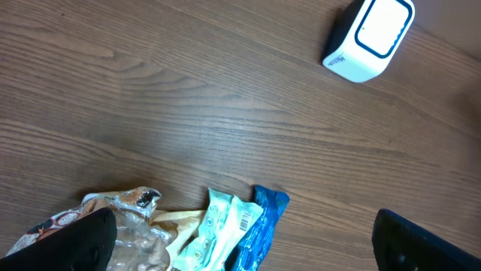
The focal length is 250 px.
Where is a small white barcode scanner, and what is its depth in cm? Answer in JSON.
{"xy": [368, 33], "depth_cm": 36.8}
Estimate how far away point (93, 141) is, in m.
0.320
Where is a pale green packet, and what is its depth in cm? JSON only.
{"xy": [233, 214], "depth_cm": 32.6}
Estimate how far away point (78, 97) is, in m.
0.316
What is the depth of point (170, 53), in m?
0.352
